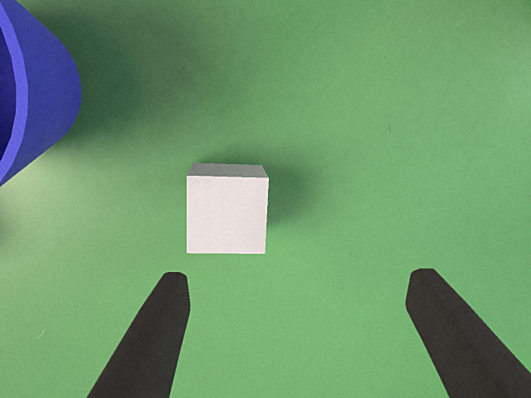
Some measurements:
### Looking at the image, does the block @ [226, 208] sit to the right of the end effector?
no

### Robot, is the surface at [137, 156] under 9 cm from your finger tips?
no

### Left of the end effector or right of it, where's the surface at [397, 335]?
The answer is right.

